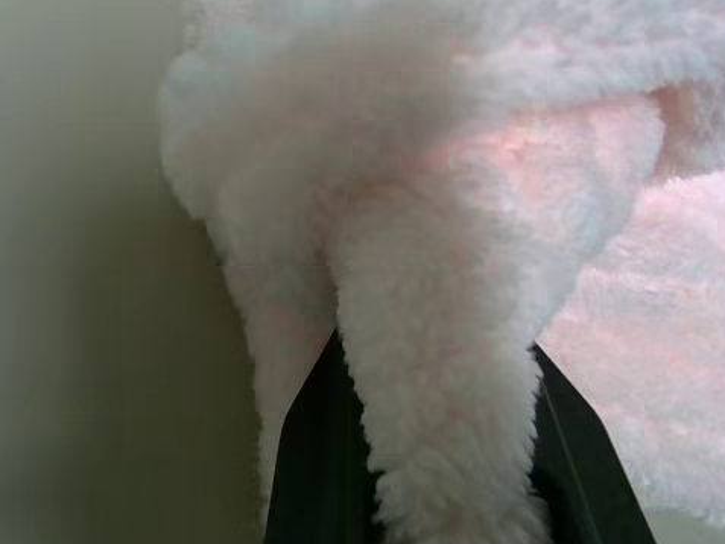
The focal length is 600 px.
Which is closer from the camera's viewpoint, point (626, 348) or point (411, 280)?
point (411, 280)

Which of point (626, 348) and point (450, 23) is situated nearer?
point (450, 23)

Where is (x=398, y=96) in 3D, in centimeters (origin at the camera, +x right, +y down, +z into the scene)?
(0.4, -1.9, 6.6)

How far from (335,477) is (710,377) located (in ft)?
0.271

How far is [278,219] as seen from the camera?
7.4cm

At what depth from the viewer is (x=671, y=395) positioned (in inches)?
4.12

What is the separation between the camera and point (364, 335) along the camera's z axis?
0.206 ft

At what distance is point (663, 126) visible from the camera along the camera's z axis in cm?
8.8

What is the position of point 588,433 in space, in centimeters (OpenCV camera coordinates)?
(2.4, 1.7, 6.3)

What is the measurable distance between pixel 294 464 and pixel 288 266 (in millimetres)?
25

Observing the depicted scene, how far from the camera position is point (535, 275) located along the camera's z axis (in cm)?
6.6

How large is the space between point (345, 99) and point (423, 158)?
0.45 inches

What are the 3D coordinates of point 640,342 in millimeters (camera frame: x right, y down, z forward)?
(48, 12, 105)

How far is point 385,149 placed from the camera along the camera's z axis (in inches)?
2.63

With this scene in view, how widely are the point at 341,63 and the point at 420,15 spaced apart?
0.41 inches

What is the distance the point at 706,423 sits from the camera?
106 millimetres

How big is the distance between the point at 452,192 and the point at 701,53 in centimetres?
3.9

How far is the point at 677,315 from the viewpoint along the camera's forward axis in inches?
4.27

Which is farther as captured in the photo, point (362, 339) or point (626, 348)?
point (626, 348)

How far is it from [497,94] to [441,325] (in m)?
0.026

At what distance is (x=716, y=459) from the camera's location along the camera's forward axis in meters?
0.108
